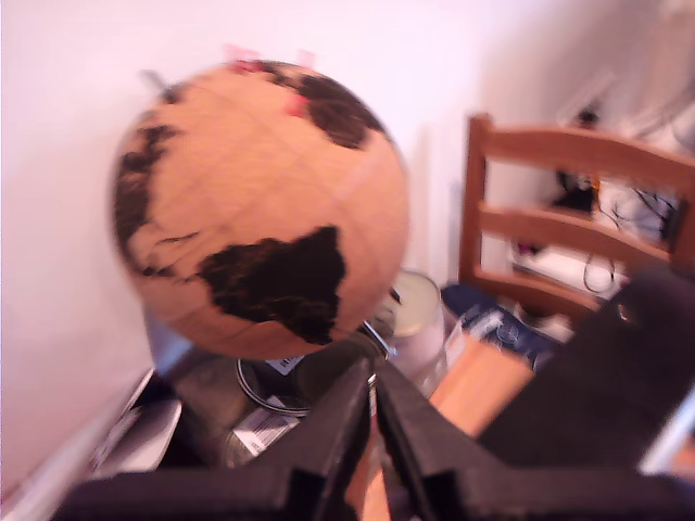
If I'm looking through this camera, how far away is the globe at pixel [262, 207] in meters? Format: JSON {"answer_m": 0.301}
Give an estimate of the distance between the globe at pixel [262, 207] and pixel [193, 335]. Report lengths in meters. Format: JSON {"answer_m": 0.119}
What depth would a depth sensor at the camera report for pixel [226, 322] in meters? Format: JSON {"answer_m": 0.337}
